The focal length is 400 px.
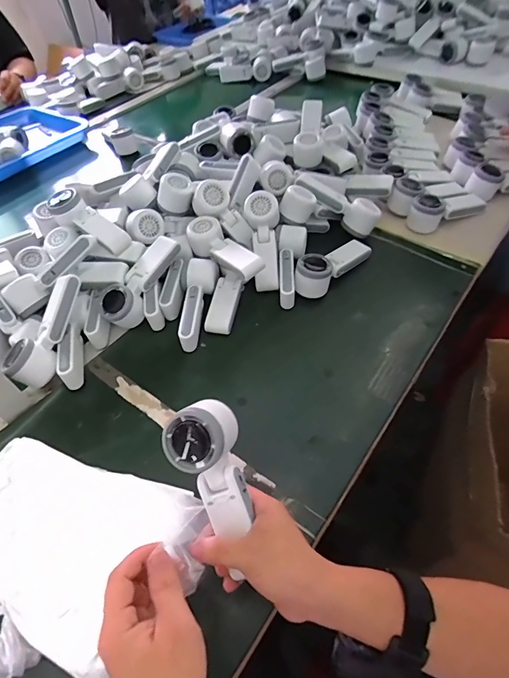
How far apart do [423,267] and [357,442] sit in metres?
0.377

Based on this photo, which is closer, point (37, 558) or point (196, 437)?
point (196, 437)

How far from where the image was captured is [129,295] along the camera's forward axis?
609 millimetres

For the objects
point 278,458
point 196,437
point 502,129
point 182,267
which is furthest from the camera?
point 502,129

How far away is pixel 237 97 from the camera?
1349 mm

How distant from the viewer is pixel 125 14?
1499 mm

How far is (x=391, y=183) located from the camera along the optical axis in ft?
2.510

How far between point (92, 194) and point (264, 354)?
0.457m

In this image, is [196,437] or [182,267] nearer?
[196,437]

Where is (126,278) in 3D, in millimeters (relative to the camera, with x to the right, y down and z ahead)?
(-204, -96, 636)

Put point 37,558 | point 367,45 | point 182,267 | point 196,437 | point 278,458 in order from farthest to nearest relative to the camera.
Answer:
point 367,45
point 182,267
point 278,458
point 37,558
point 196,437

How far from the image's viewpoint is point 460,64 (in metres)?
1.118

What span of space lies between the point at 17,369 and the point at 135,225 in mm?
295

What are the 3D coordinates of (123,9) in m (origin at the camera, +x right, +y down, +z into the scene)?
(-0.481, -1.209, 1.464)

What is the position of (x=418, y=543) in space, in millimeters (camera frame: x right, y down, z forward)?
(326, 406, 792)

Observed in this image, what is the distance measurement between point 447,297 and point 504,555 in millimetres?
403

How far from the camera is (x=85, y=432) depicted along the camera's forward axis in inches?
21.12

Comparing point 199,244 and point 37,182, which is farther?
point 37,182

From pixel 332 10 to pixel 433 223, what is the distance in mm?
1015

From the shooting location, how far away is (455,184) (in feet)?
2.729

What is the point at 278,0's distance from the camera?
1.475 metres

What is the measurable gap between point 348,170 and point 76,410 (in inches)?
27.14

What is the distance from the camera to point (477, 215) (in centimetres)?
75.5
